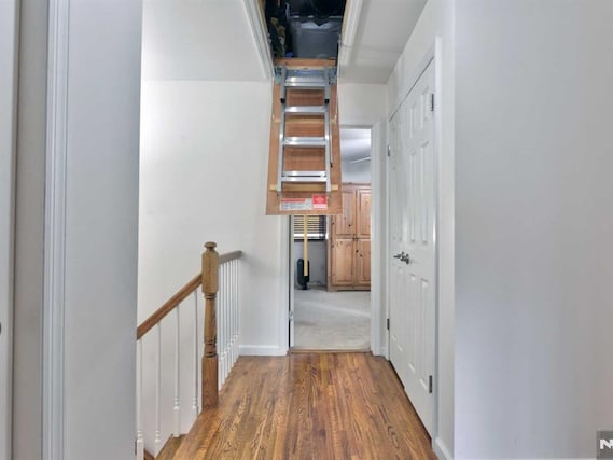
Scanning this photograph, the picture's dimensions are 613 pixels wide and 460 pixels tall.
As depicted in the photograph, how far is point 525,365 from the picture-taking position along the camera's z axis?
4.74 ft

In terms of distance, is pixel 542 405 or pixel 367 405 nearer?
pixel 542 405

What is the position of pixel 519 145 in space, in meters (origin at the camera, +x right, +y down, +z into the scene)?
(0.96, -0.38, 1.45)

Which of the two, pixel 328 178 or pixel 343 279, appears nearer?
pixel 328 178

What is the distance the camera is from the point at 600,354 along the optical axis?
4.70 ft

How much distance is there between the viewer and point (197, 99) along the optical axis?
297 cm

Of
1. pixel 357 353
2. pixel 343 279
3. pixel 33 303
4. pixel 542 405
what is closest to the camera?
pixel 33 303

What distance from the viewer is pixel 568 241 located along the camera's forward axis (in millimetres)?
1447

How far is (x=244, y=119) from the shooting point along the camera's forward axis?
2957 millimetres

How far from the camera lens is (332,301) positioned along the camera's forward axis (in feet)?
17.9

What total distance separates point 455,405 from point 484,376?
181mm

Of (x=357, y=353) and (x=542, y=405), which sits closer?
(x=542, y=405)

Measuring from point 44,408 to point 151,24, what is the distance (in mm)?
2290

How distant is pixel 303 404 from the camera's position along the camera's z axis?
6.90 ft

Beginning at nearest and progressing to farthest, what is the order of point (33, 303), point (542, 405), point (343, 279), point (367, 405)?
point (33, 303) → point (542, 405) → point (367, 405) → point (343, 279)

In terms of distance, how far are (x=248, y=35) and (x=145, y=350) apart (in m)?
2.59

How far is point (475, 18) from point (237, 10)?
132 centimetres

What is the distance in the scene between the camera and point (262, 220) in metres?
2.95

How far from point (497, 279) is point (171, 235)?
253 centimetres

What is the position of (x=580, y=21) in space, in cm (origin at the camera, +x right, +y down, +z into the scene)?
(123, -94, 145)

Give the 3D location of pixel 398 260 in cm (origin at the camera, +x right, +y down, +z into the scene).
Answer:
(71, 23, 253)

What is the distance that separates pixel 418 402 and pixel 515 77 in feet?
5.88

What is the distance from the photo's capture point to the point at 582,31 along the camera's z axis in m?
1.45
